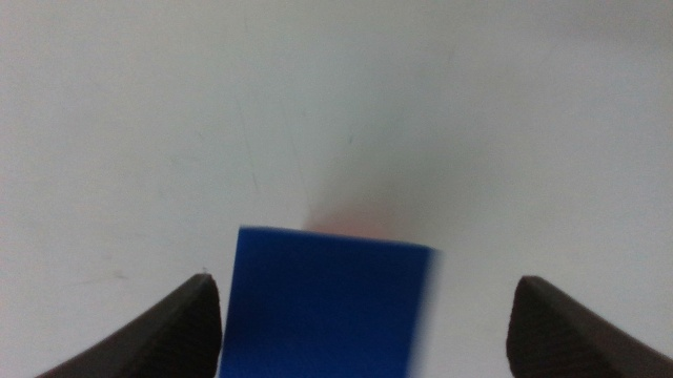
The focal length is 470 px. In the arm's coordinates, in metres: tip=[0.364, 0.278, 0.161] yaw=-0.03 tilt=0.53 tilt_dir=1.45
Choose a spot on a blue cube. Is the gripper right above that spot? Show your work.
Blue cube: at (327, 308)
Going straight down, the gripper lands at: (353, 314)
Error right in the picture: about -0.008 m
Error up in the picture: about 0.002 m
Picture right, in the arm's axes = (cos(yaw), sin(yaw)) = (cos(-0.03), sin(-0.03)) = (1.000, -0.030)
Picture up, in the arm's axes = (-sin(yaw), cos(yaw)) = (0.030, 1.000)
Move = error right * picture right + error up * picture up = -0.008 * (1.000, -0.030) + 0.002 * (0.030, 1.000) = (-0.008, 0.002) m
Target = tip + move = (0.364, 0.278) + (-0.008, 0.002) = (0.356, 0.280) m
Distance to move = sqrt((-0.008)^2 + 0.002^2) = 0.008 m
Lined up (within 0.02 m)? 0.008 < 0.02, so yes
